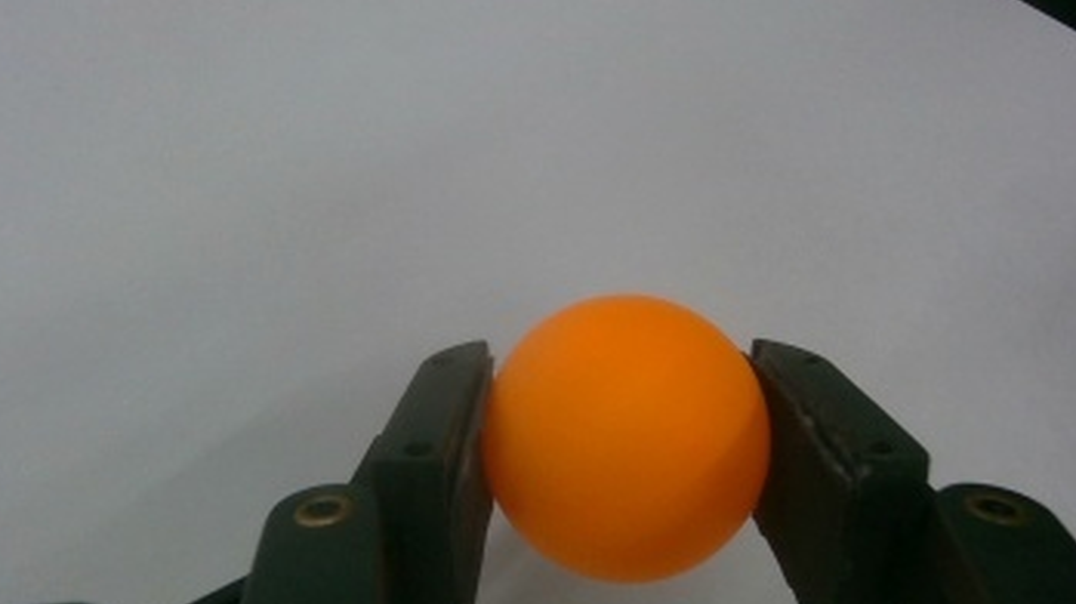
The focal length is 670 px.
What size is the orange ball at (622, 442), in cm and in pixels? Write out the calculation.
Real span ≈ 3.6 cm
Opposite edges: (526, 538), (727, 338)
Span in pixels = √((727 − 526)² + (538 − 338)²) = 284 px
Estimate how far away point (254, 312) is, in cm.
15.2
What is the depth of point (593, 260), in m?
0.180
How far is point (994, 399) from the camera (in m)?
0.182
